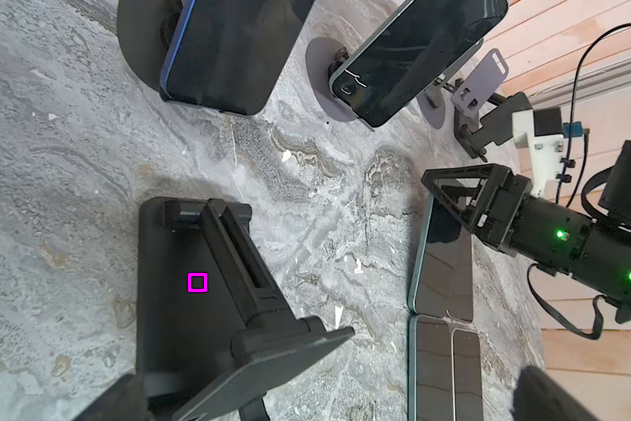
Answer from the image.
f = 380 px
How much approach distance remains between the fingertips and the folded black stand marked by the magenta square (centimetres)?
Approximately 10.9 cm.

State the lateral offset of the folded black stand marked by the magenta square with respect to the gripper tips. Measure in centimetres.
7.8 cm left.

